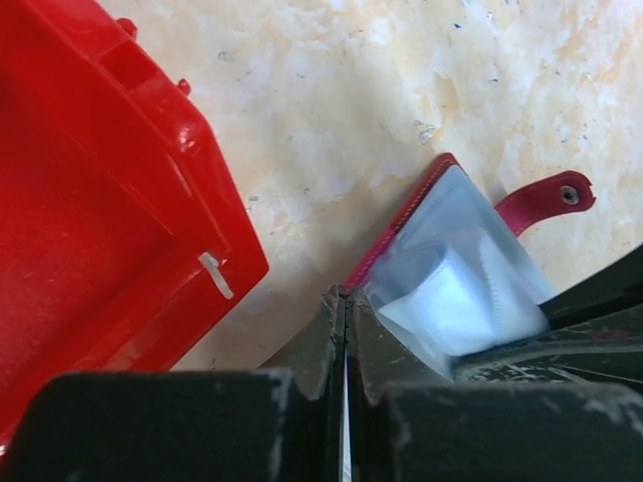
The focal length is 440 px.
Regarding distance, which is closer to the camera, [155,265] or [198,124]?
[198,124]

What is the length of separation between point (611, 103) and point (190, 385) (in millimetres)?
321

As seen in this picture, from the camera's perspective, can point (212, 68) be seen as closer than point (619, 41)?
Yes

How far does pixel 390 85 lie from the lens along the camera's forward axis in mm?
197

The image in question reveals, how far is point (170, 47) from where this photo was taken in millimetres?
159

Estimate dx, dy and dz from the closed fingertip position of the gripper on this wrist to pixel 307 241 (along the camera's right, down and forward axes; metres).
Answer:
(-0.014, -0.019, 0.028)

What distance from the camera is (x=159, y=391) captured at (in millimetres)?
34

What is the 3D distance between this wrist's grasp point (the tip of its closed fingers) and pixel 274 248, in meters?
0.039

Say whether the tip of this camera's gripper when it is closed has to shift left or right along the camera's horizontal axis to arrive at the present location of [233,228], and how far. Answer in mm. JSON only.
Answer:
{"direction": "left", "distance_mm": 31}

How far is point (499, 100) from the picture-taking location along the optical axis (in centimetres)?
22.6

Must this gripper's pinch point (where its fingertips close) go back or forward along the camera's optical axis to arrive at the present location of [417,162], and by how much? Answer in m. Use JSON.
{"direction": "forward", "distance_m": 0.053}

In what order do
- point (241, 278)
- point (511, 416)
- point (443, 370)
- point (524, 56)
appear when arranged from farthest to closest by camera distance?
1. point (524, 56)
2. point (443, 370)
3. point (241, 278)
4. point (511, 416)

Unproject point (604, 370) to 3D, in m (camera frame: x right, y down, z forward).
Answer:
(0.094, 0.043, 0.137)

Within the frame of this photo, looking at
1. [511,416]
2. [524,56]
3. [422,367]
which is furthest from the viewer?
[524,56]

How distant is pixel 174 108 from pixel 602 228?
0.266 m

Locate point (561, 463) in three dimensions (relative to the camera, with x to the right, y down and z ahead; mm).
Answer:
(17, 15, 29)

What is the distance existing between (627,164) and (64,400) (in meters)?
0.330

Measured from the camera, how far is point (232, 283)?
126 millimetres

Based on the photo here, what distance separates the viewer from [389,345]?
0.093 meters

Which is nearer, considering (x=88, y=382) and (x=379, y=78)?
(x=88, y=382)

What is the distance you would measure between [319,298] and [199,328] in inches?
2.45

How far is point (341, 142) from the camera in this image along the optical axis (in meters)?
0.186

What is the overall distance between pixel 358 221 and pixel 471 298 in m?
0.065

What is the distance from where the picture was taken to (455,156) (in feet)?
0.693

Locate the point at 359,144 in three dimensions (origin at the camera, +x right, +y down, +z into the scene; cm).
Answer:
(1.7, -4.2, 18.9)

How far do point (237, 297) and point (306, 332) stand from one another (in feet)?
0.121

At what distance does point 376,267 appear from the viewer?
0.166m
